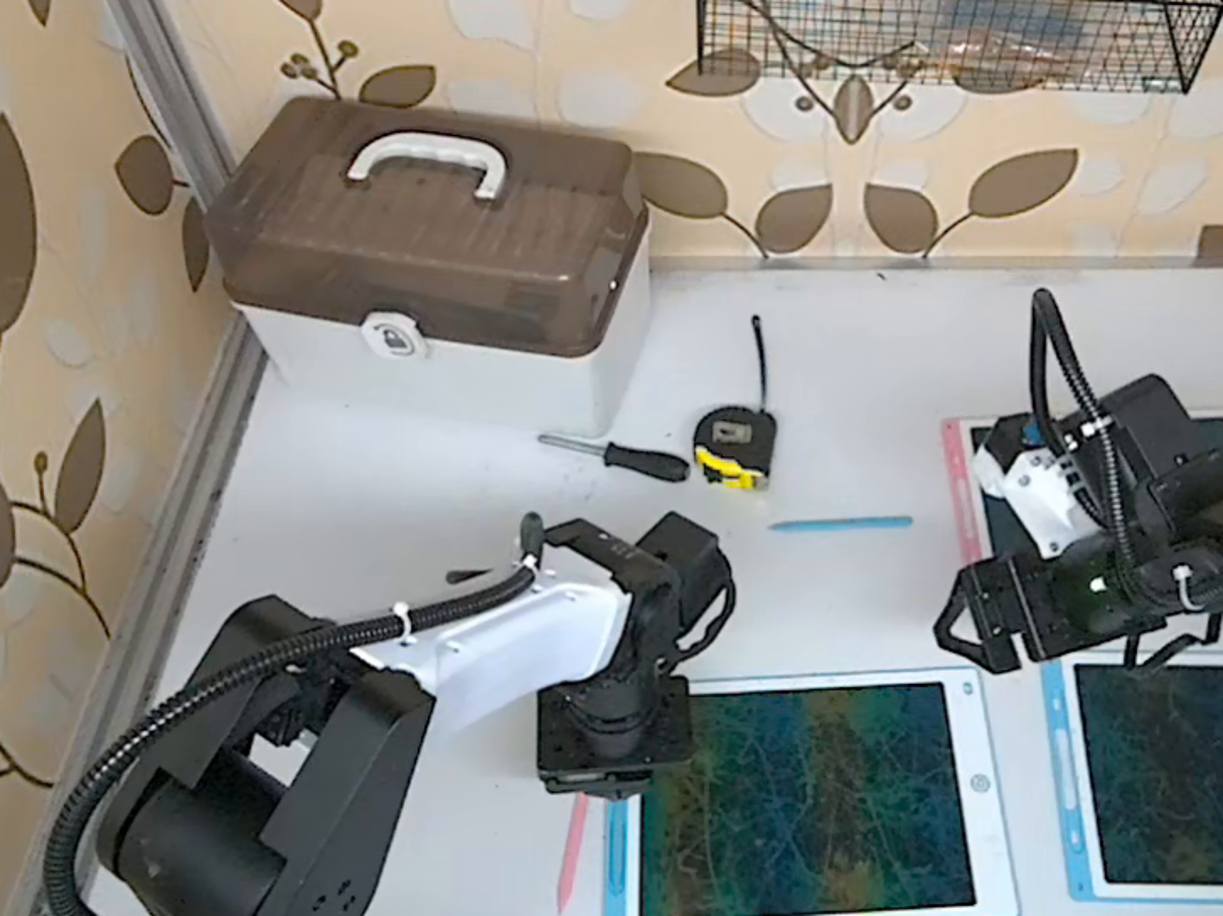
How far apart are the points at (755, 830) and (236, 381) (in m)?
0.688
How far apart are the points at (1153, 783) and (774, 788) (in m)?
0.275
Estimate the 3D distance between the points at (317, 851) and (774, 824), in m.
0.477
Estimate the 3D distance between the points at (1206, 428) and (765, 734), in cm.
48.3
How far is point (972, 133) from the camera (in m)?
1.140
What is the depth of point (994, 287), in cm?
121.9
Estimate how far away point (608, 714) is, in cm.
75.7
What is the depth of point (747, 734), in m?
0.924
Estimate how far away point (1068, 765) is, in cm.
91.3
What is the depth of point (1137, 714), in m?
0.935
